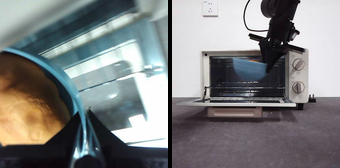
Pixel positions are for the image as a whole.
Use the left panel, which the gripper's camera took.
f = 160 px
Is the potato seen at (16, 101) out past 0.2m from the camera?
No.
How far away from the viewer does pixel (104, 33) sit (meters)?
0.200m.
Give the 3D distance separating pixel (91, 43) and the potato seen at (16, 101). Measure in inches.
5.5in.
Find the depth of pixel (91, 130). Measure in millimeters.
98mm.
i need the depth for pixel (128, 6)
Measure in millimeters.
181mm.
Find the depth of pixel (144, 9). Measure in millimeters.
182mm.
